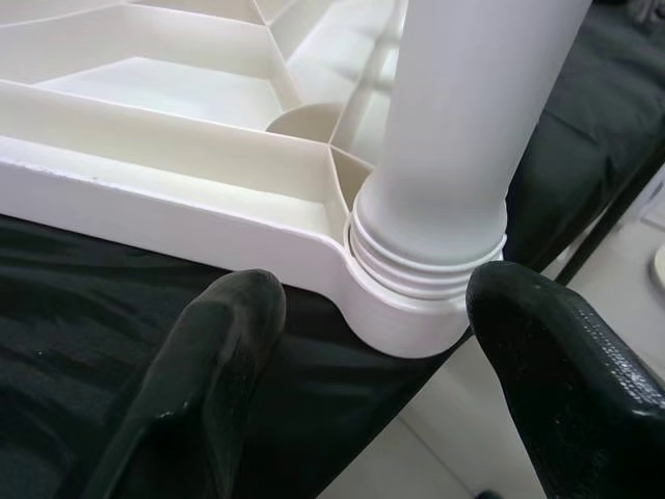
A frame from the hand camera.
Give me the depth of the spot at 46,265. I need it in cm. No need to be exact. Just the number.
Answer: 16
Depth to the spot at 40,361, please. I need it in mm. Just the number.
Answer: 132
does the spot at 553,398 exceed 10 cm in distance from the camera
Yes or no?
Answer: No
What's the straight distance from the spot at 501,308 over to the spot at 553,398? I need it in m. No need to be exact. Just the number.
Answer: 0.02
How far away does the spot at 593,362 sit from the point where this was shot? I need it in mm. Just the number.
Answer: 60
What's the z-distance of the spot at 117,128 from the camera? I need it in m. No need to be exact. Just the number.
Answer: 0.17
